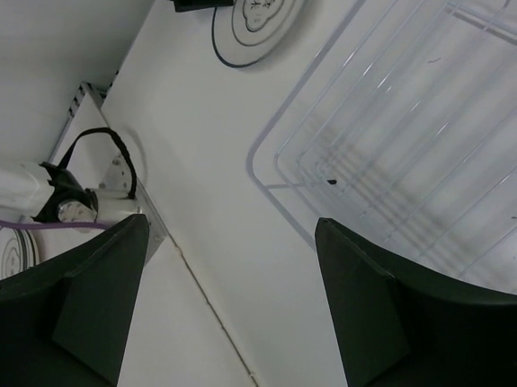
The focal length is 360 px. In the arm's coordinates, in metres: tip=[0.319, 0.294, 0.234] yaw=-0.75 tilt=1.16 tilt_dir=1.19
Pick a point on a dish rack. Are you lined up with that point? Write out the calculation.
Dish rack: pixel (389, 142)
Spot straight below the gripper: (396, 231)
Offset right in the image ≈ 0.000 m
Offset up in the image ≈ 0.086 m
Image right, in the arm's axes = (cos(yaw), sin(yaw)) = (cos(-0.75), sin(-0.75)) = (0.732, -0.682)
Image up, in the arm's axes = (-sin(yaw), cos(yaw)) = (0.682, 0.732)
Move = offset right × image right + offset up × image up = 0.000 × (0.732, -0.682) + 0.086 × (0.682, 0.732) = (0.059, 0.063) m
New position = tip + move = (0.319, 0.294) + (0.059, 0.063) = (0.378, 0.357) m
Length of the move = √(0.059² + 0.063²) = 0.086 m
Lined up (within 0.02 m)? 0.086 ≥ 0.02, so no
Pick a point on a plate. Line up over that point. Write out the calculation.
Plate: pixel (248, 30)
Spot straight below the gripper: (396, 231)
Offset right in the image ≈ -0.164 m
Offset up in the image ≈ 0.270 m
Image right, in the arm's axes = (cos(yaw), sin(yaw)) = (cos(-0.75), sin(-0.75)) = (0.732, -0.682)
Image up, in the arm's axes = (-sin(yaw), cos(yaw)) = (0.682, 0.732)
Move = offset right × image right + offset up × image up = -0.164 × (0.732, -0.682) + 0.270 × (0.682, 0.732) = (0.064, 0.309) m
New position = tip + move = (0.319, 0.294) + (0.064, 0.309) = (0.383, 0.603) m
Length of the move = √(0.064² + 0.309²) = 0.316 m
Already lined up (within 0.02 m)? 0.316 ≥ 0.02, so no
